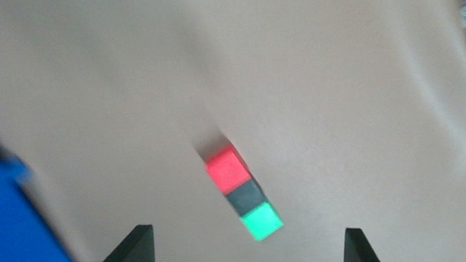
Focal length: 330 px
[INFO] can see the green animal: NO
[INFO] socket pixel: not in the image
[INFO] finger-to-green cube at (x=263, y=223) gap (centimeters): 22.2
